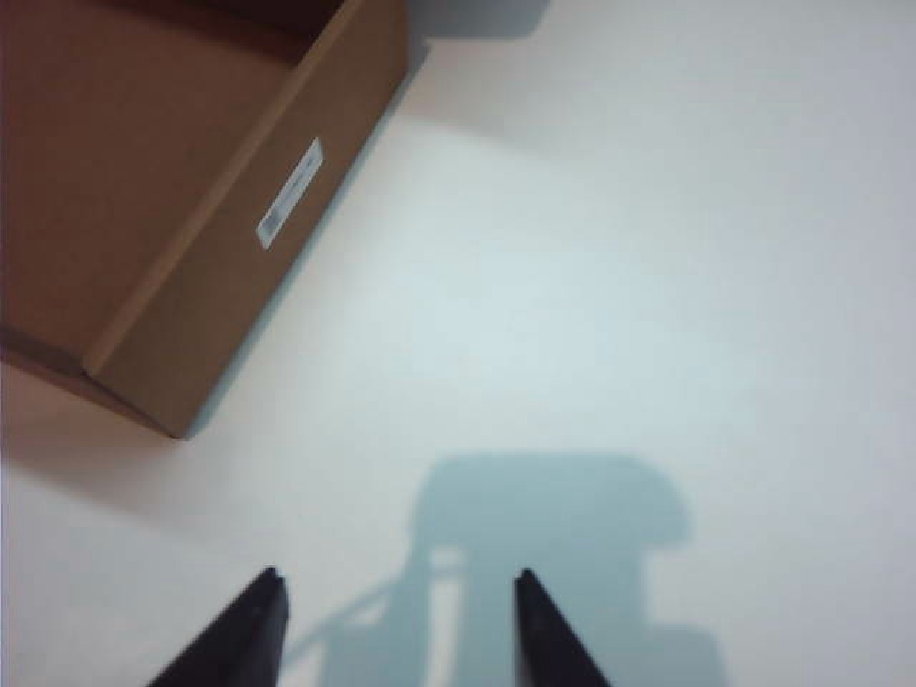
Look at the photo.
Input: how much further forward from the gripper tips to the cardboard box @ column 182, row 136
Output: 21.3 cm.
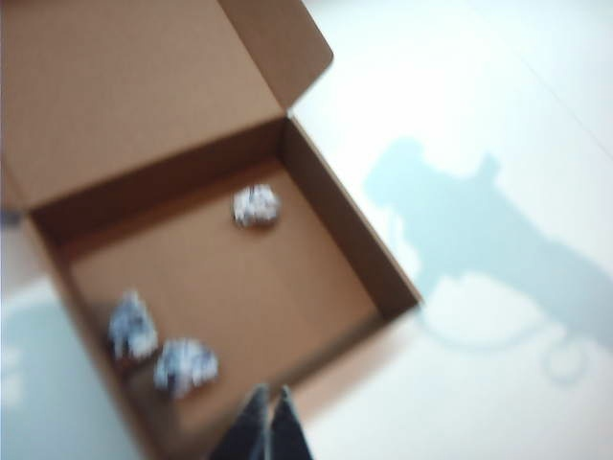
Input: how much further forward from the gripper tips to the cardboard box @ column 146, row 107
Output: 25.3 cm.
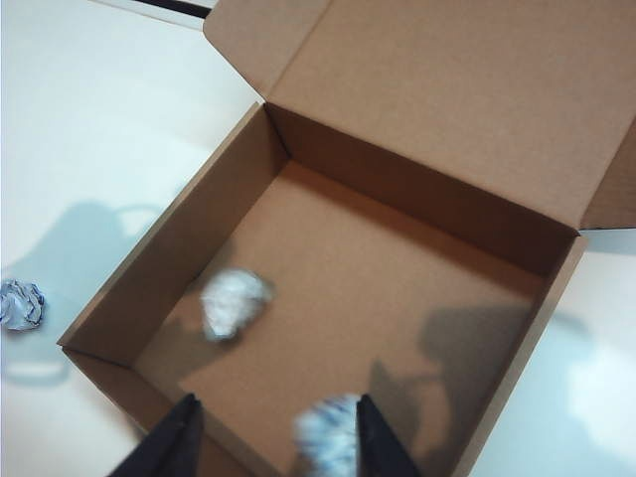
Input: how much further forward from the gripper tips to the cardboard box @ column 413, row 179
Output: 17.8 cm.
